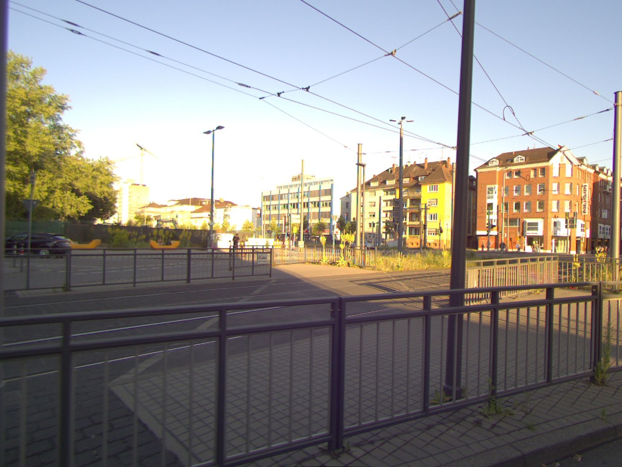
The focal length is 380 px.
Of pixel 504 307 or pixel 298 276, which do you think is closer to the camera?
pixel 504 307

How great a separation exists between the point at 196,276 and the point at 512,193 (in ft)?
259

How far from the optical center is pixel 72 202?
51821mm

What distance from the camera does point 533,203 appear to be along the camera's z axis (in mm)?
73424

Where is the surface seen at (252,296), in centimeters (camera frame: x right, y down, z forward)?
(-126, 132, 834)

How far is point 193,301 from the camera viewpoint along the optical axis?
7.64 m

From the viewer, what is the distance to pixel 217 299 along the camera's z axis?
26.3 ft

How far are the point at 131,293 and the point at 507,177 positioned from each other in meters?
82.4

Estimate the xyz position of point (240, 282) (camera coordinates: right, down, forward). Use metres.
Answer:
(-1.94, 1.32, 10.79)

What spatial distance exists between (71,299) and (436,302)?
24.1 ft

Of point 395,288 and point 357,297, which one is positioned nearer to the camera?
point 357,297

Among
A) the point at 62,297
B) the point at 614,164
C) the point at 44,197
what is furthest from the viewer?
the point at 44,197

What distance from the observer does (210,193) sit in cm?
2784

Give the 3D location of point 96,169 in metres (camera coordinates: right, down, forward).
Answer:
(-29.28, -8.36, 54.09)

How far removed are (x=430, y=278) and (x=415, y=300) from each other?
15.7 ft

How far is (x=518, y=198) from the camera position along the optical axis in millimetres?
75392

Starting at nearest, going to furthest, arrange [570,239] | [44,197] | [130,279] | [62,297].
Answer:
[62,297] → [130,279] → [44,197] → [570,239]

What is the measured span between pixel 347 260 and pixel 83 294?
445 inches

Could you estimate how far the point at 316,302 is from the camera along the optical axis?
7841 millimetres

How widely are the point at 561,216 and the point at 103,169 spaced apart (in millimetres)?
78112

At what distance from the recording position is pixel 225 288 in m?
9.76

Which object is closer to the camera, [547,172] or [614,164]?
[614,164]

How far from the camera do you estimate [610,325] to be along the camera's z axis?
5922 mm
